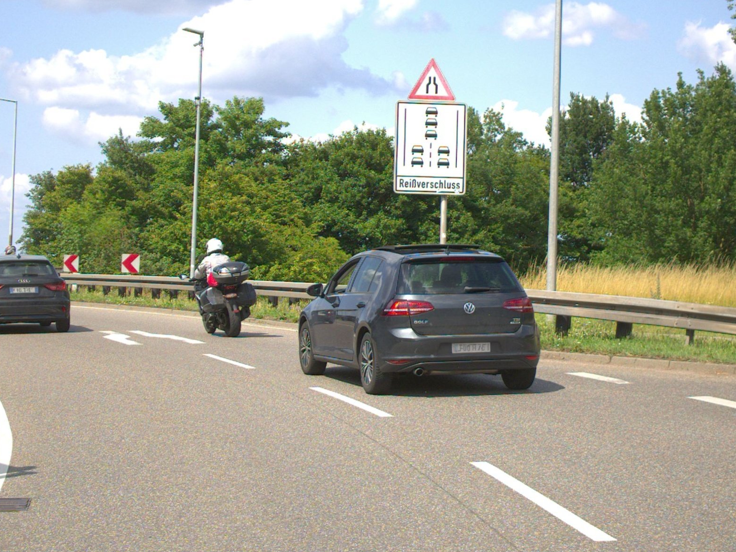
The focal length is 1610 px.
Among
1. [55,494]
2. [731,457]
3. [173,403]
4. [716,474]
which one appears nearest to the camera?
[55,494]

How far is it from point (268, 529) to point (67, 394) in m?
8.40

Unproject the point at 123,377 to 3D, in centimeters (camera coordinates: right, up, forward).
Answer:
(-282, -116, 1857)

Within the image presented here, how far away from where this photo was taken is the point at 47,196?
74.6m

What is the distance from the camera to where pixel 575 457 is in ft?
38.1

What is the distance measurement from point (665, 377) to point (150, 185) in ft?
175

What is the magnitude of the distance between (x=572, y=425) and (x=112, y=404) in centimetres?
463

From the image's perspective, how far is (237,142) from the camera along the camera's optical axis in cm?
7250

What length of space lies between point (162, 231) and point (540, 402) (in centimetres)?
5490

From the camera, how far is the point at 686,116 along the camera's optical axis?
235ft

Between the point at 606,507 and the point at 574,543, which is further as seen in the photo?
the point at 606,507

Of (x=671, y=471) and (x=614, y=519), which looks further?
(x=671, y=471)

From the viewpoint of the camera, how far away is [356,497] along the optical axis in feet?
32.2

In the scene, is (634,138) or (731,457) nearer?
(731,457)

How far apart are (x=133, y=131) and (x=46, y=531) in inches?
2491

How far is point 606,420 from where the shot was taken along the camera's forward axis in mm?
13949

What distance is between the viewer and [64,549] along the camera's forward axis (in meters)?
8.10

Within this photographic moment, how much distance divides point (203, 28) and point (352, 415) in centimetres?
3607

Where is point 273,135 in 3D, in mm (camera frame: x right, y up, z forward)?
(-4322, 6363, 73340)

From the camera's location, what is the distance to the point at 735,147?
70.0 metres

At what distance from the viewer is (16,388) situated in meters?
17.4

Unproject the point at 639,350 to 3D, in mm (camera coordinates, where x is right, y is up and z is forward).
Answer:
(3257, -888, 19406)

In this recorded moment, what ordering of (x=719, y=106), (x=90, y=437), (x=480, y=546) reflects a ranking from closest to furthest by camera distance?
(x=480, y=546) < (x=90, y=437) < (x=719, y=106)
